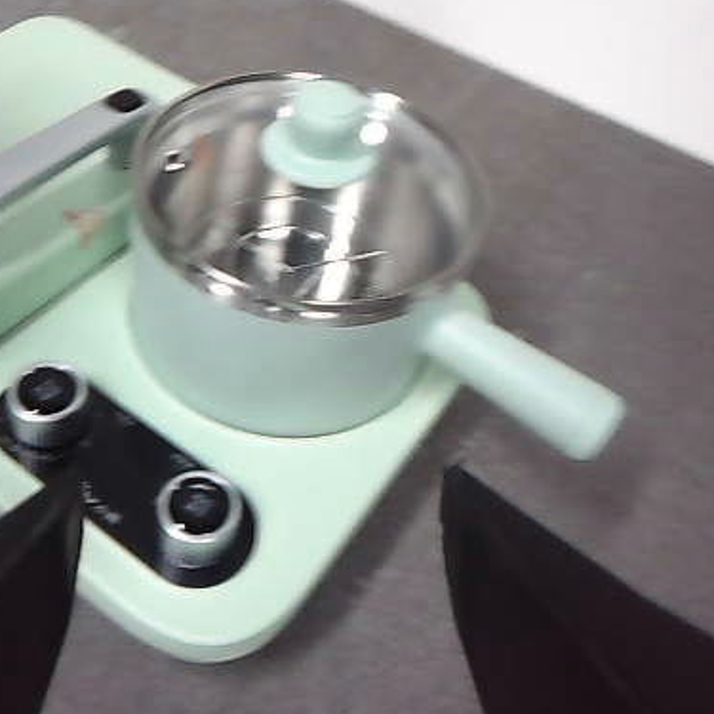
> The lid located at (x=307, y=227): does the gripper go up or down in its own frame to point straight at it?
Down
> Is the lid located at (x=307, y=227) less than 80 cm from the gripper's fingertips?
Yep
